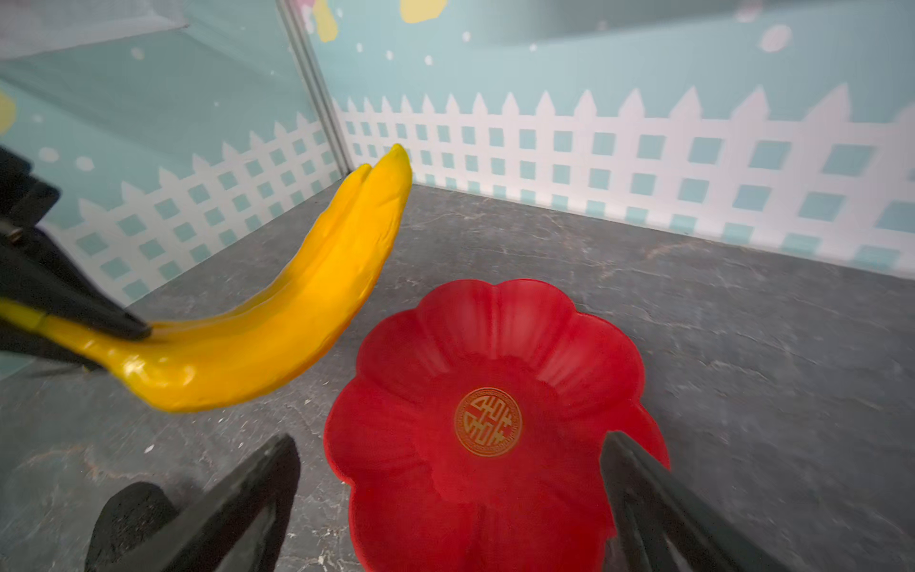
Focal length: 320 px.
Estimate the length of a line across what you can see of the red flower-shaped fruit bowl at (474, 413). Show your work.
True span ≈ 24.2 cm
Edges: (326, 425), (656, 425)
Span in pixels = 656 - 326 = 330 px
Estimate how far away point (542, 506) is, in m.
0.226
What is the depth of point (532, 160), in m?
0.548
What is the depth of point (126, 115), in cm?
54.9
